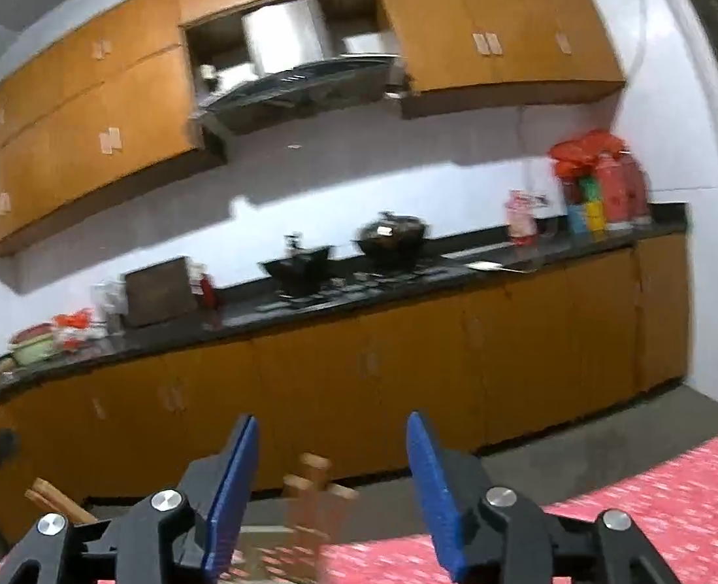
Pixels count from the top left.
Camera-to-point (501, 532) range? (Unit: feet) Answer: 0.2 ft.
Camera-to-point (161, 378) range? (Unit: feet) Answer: 4.6 ft.
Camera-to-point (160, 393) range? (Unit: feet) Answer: 4.7 ft.
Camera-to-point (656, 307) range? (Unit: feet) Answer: 4.6 ft.
